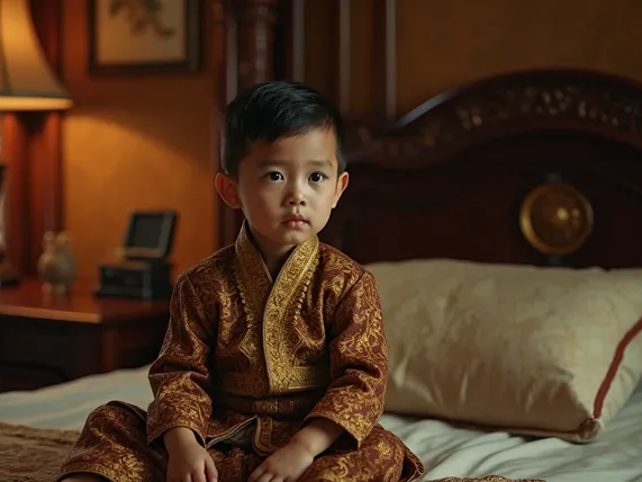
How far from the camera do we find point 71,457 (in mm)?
1290

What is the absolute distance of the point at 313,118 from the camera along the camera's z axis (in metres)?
1.37

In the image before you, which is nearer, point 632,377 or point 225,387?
point 225,387

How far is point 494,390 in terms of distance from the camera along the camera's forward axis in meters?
1.82

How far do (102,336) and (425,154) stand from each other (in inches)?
34.7

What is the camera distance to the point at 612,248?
7.66ft

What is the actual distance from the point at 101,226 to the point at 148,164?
28 cm

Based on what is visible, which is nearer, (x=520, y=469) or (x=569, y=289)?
(x=520, y=469)

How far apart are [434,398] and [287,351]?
0.53m

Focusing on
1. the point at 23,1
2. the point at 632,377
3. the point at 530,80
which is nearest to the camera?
the point at 632,377

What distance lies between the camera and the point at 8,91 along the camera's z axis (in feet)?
9.15

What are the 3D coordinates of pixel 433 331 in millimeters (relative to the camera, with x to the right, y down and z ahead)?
(204, 165, 1947)

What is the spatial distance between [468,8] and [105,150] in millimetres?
1244

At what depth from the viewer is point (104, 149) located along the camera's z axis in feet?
10.7

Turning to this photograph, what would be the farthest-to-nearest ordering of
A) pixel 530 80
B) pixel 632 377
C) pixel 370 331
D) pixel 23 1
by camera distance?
pixel 23 1, pixel 530 80, pixel 632 377, pixel 370 331

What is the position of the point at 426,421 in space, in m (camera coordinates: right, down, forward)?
(0.19, 0.32, 1.88)

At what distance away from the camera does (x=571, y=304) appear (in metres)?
1.90

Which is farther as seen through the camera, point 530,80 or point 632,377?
point 530,80

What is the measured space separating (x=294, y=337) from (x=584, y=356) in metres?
0.62

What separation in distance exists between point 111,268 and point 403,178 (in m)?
0.82

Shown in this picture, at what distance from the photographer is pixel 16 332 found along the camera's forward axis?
104 inches

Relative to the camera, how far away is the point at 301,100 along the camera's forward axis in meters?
1.38

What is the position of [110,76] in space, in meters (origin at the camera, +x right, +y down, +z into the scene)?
(-0.63, -0.50, 3.20)
